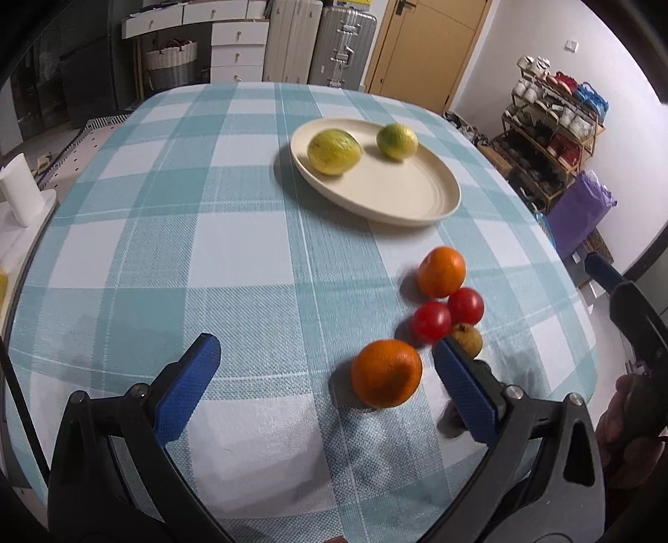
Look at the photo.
Verify: the spot at (298, 274) has smaller depth from the camera than the spot at (196, 310). no
Which sits closer to the camera, the spot at (197, 67) or the spot at (297, 476), in this frame? spot at (297, 476)
Please report the distance between the lens and the spot at (173, 104). Answer in mm. Leave out the unit. 346
which one is more distant the spot at (378, 290) or the spot at (257, 335) spot at (378, 290)
Work out how far the spot at (298, 274) is from the spot at (257, 335). Answer in mm. Leave out the unit. 57
